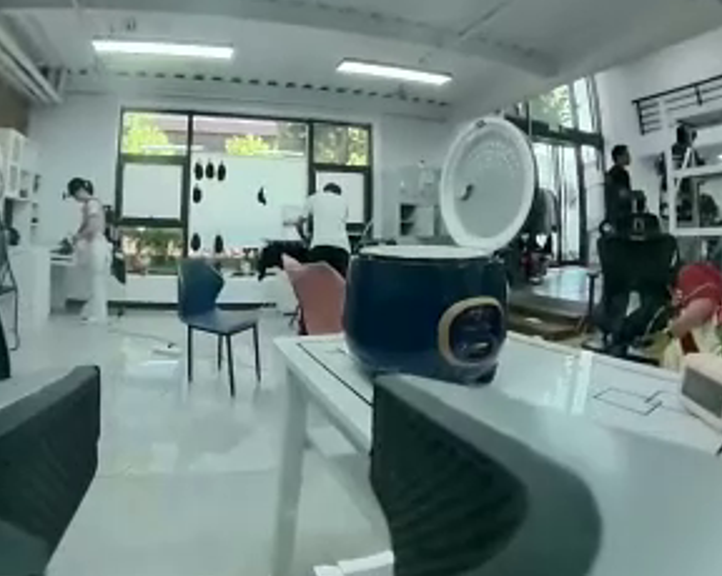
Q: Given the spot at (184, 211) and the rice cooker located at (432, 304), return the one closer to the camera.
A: the rice cooker located at (432, 304)
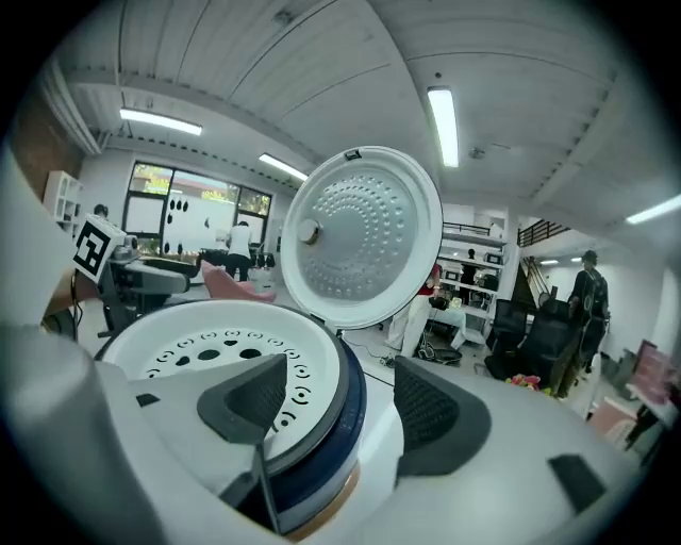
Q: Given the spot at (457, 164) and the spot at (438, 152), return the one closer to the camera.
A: the spot at (457, 164)
